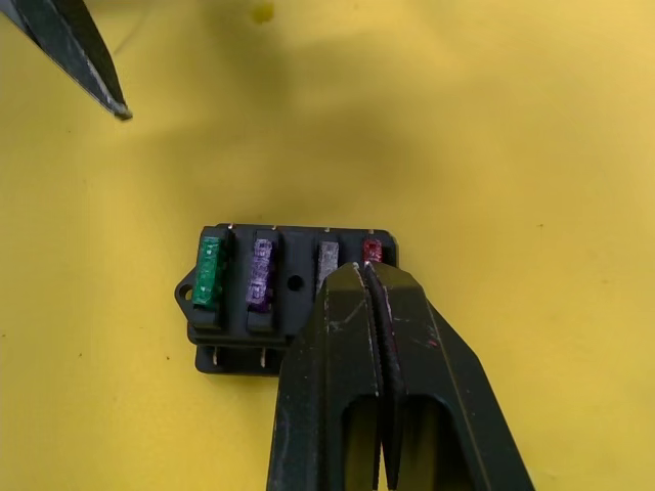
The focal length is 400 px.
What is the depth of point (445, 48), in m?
0.18
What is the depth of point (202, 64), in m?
0.17
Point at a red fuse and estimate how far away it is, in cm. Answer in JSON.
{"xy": [372, 248], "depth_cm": 12.4}
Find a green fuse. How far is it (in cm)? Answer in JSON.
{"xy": [208, 286], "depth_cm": 11.7}
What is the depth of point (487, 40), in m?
0.18
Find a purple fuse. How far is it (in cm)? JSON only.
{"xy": [258, 297], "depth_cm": 11.7}
